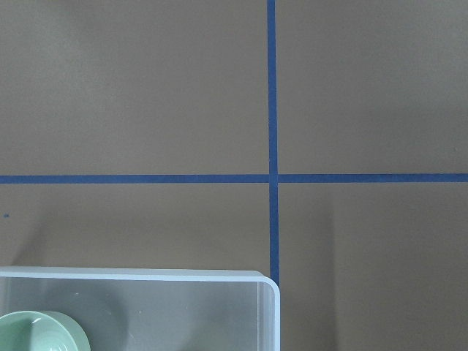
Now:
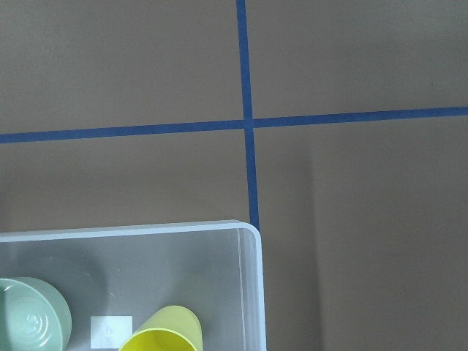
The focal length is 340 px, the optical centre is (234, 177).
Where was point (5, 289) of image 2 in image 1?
[33, 321]
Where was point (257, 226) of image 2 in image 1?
[277, 280]
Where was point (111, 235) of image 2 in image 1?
[136, 277]
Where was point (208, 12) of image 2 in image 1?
[241, 75]
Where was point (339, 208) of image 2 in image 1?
[360, 267]
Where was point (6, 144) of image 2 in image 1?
[50, 184]
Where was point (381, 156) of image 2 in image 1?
[403, 218]
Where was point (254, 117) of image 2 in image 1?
[279, 172]
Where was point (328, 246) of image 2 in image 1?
[347, 305]
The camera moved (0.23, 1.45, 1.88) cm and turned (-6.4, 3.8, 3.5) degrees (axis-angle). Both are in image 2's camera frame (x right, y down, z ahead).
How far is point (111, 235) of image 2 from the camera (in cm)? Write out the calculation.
Match in image 1: (136, 277)
Lens distortion: small
Corrected for the turn = (136, 277) rotated by (6.4, -3.8, -3.5) degrees = (119, 245)
Parallax in y = 245 - 235 = 10 px
Pixels from centre = 245 - 177 = 68 px
Depth = (focal length * move down - pixels from centre * move ahead) / parallax = (340 * 1.45 - 68 * 1.88) / 10 = (493 - 127.84) / 10 = 365.16 / 10 = 36.5 cm
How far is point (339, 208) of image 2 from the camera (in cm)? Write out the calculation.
Match in image 1: (360, 267)
Lens distortion: small
Corrected for the turn = (360, 267) rotated by (6.4, -3.8, -3.5) degrees = (336, 219)
Parallax in y = 219 - 208 = 11 px
Pixels from centre = 219 - 177 = 42 px
Depth = (focal length * move down - pixels from centre * move ahead) / parallax = (340 * 1.45 - 42 * 1.88) / 11 = (493 - 78.96) / 11 = 414.04 / 11 = 37.6 cm
